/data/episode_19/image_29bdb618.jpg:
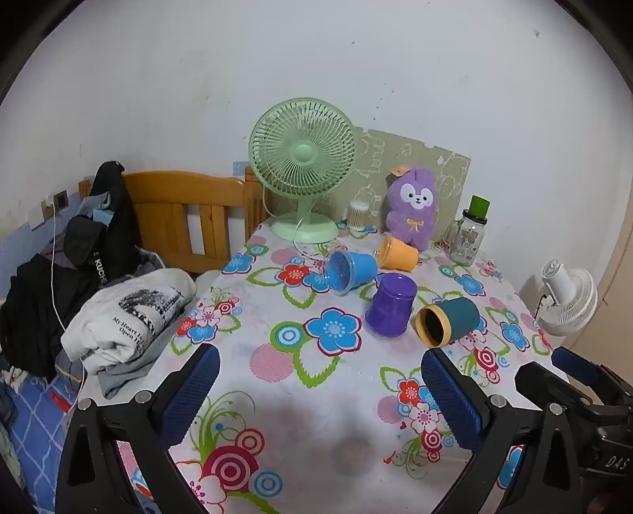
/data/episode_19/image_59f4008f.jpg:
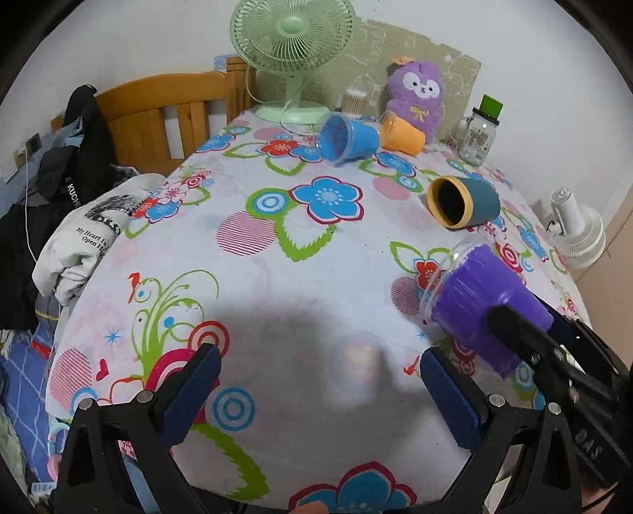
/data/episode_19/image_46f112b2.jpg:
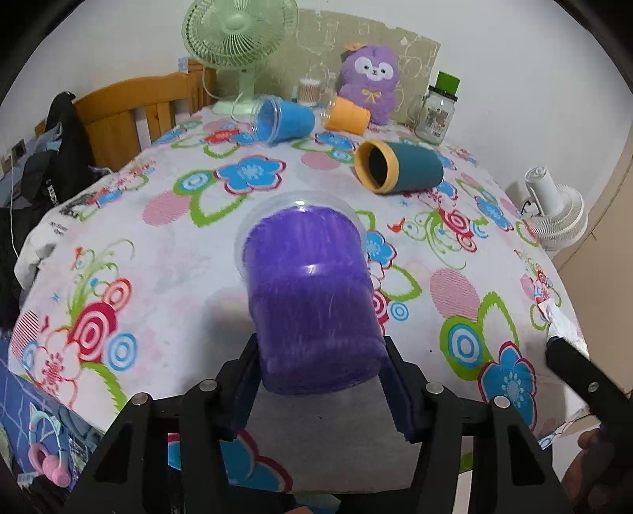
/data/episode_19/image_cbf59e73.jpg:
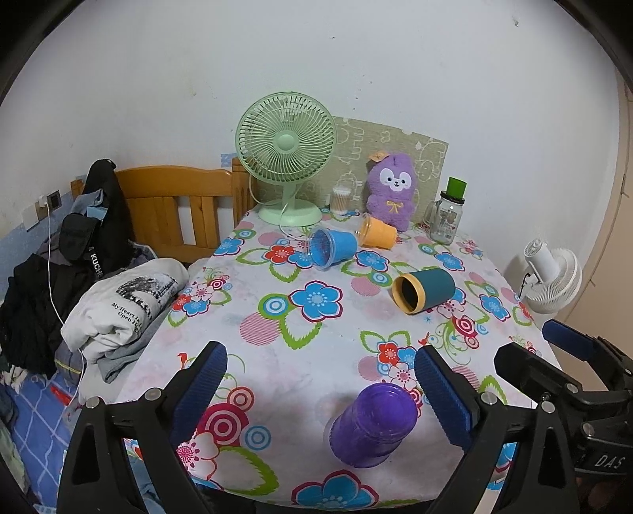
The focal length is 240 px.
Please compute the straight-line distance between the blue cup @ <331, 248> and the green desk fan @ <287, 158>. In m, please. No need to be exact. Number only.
0.22

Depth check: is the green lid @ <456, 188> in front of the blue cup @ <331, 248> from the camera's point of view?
no

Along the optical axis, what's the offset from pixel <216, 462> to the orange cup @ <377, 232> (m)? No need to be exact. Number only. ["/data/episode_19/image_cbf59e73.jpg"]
0.34

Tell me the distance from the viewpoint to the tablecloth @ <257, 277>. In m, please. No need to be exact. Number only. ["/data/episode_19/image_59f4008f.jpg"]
0.19

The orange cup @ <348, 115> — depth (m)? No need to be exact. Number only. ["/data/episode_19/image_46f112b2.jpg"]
0.36

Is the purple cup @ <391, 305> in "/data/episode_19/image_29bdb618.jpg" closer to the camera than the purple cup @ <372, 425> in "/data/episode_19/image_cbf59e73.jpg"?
no

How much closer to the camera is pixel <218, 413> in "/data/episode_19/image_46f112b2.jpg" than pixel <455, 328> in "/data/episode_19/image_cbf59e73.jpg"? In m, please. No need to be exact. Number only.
0.29

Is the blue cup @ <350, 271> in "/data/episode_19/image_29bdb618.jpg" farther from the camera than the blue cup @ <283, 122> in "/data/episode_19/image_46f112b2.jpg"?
yes

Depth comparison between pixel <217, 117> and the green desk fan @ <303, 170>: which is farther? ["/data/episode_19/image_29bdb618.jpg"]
pixel <217, 117>

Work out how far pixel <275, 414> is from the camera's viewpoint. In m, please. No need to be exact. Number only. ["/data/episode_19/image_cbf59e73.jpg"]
0.22

